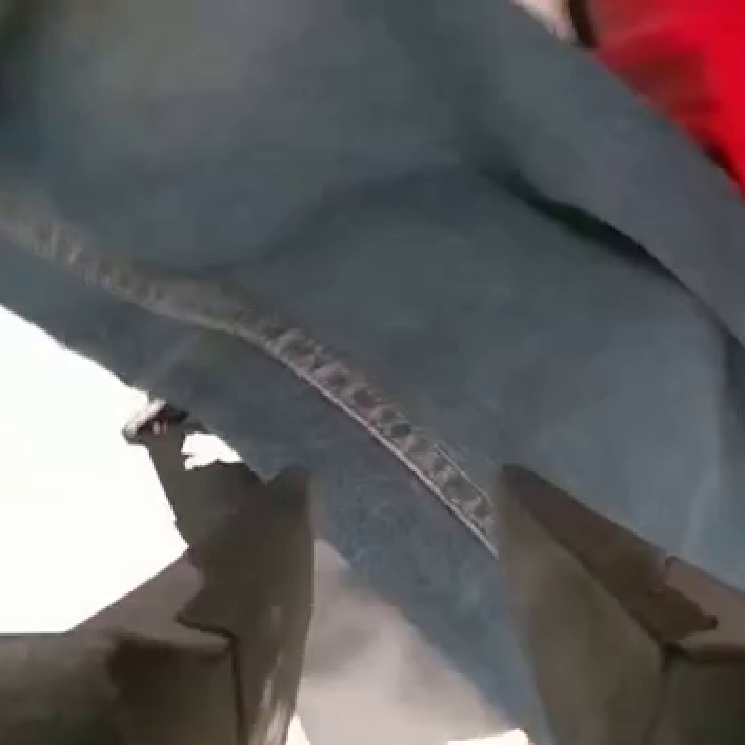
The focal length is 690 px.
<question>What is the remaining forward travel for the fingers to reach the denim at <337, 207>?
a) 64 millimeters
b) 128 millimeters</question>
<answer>b</answer>
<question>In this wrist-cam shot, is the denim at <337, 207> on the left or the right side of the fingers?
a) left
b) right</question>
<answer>a</answer>
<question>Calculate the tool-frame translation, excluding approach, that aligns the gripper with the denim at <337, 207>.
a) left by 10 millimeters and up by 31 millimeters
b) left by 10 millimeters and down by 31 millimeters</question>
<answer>a</answer>
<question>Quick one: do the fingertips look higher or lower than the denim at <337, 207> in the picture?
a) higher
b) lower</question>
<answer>b</answer>
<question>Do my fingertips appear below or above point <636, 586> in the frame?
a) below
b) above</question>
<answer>b</answer>
